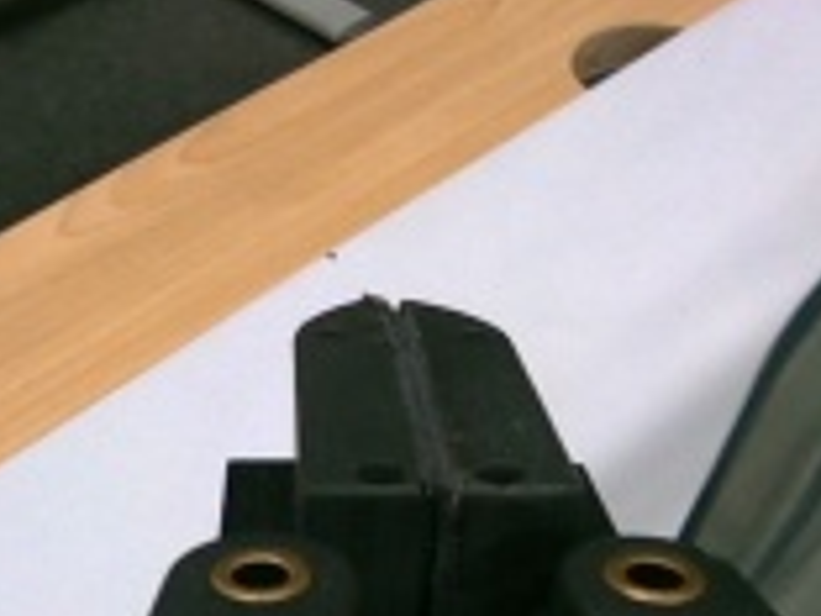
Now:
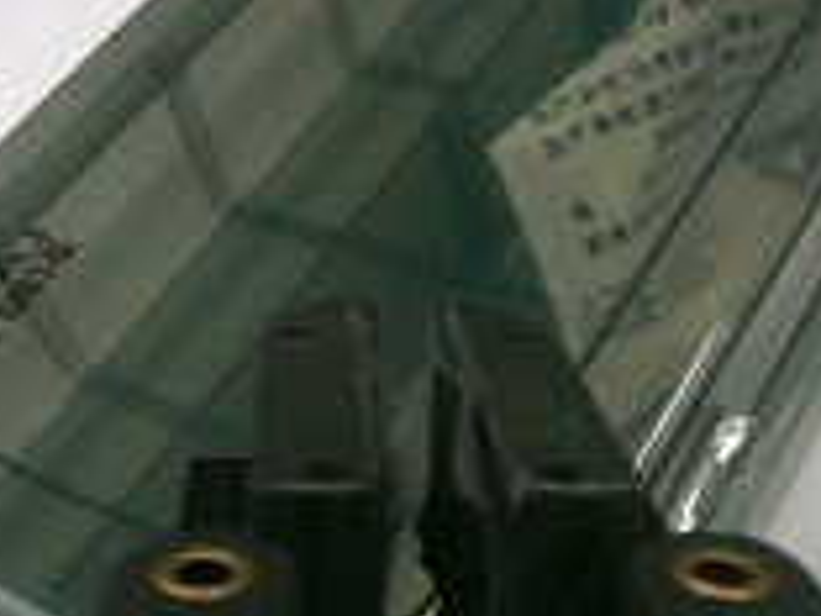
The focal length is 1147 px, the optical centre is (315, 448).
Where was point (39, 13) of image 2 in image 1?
[639, 293]
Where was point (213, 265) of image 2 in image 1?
out of view
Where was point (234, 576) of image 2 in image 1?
on the gripper
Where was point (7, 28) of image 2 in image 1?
[601, 300]
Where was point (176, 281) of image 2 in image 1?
out of view
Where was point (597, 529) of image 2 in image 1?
on the gripper
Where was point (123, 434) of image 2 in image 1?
out of view
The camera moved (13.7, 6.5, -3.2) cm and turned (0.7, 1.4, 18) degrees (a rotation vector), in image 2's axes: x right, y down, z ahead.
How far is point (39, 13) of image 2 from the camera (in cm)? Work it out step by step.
Same point in image 1: (639, 293)
Lens distortion: small
Without the rotation = (639, 293) rotated by (-0.7, -1.4, -18) degrees = (548, 221)
Parallax in x = 548 - 39 = 509 px
Pixels from centre = 548 - 315 = 233 px
Depth = (focal length * move right - pixels from centre * move ahead) / parallax = (1147 * 13.7 - 233 * (-3.2)) / 509 = (15713.9 - (-745.6)) / 509 = 16459.5 / 509 = 32.3 cm
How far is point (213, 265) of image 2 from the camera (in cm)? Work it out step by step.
Same point in image 1: out of view, so can't triangulate
Estimated depth ~ 23.2 cm
